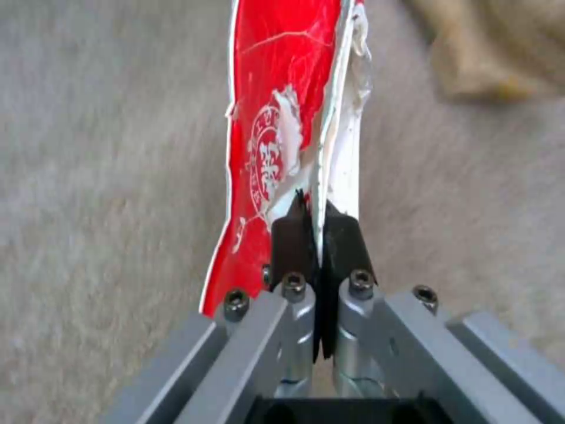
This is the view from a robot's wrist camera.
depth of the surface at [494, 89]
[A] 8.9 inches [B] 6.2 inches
A
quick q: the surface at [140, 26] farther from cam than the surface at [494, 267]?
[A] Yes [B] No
A
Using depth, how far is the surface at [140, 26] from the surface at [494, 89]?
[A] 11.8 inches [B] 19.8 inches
A
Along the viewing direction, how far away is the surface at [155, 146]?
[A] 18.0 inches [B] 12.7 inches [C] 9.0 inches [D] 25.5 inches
C
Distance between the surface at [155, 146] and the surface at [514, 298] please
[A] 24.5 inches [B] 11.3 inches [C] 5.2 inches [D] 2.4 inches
B
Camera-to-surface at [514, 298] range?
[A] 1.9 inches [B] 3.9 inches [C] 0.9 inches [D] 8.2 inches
D
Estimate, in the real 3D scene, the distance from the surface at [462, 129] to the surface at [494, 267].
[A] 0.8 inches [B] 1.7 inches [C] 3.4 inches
C
